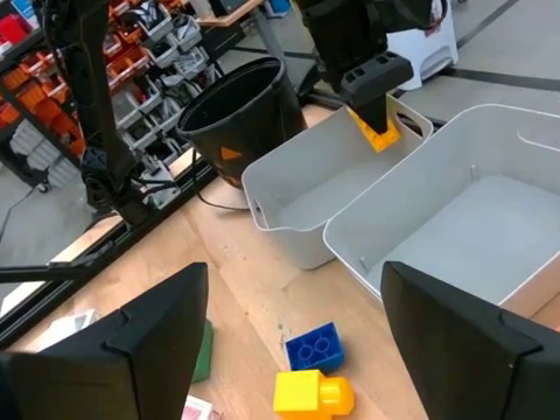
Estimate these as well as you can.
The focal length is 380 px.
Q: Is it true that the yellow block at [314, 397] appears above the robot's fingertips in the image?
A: no
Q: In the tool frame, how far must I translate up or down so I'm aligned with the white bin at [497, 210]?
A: down 6.3 centimeters
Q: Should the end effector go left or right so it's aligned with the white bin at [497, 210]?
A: right
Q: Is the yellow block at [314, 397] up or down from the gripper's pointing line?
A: down
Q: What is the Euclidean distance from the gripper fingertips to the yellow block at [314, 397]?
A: 21.5 centimeters
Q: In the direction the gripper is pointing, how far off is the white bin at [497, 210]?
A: 22.7 centimeters
